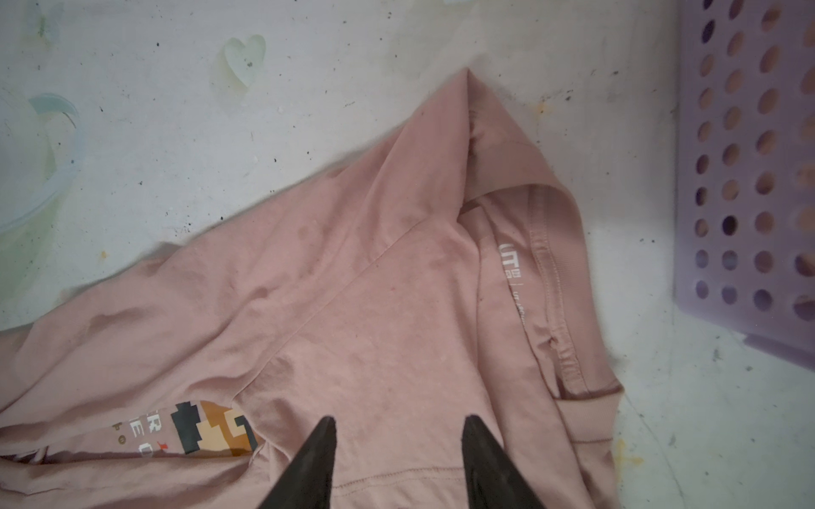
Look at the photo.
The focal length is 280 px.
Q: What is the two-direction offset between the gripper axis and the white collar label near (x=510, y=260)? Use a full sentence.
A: Centering the claw on the white collar label near (x=510, y=260) means moving it 7.2 cm right and 0.9 cm up.
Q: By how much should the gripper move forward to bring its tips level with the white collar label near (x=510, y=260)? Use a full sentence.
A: Projected onto the approach axis, the distance from the fingertips to the white collar label near (x=510, y=260) comes to 10.0 cm.
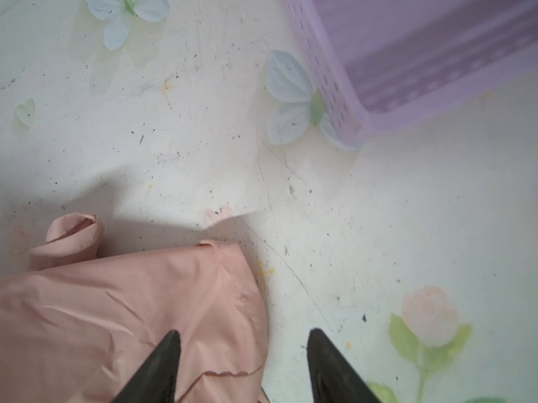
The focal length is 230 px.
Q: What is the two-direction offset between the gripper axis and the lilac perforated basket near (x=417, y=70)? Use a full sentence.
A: Centering the claw on the lilac perforated basket near (x=417, y=70) means moving it 14.4 cm right and 10.1 cm up.
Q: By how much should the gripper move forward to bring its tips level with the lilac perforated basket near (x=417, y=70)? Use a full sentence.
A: Projected onto the approach axis, the distance from the fingertips to the lilac perforated basket near (x=417, y=70) comes to 15.0 cm.
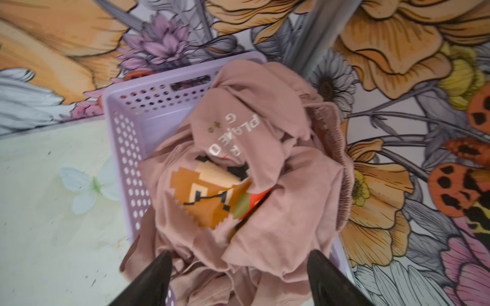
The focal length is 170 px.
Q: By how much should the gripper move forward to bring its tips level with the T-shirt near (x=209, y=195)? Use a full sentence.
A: Projected onto the approach axis, the distance from the fingertips to the T-shirt near (x=209, y=195) comes to 11.1 cm.
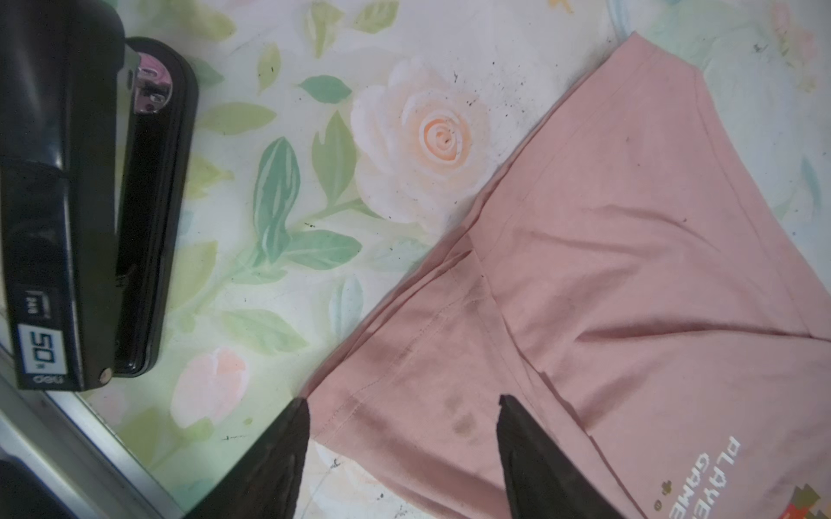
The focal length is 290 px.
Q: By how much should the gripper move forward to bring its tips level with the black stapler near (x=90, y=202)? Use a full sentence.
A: Projected onto the approach axis, the distance from the fingertips to the black stapler near (x=90, y=202) comes to 4.6 cm.
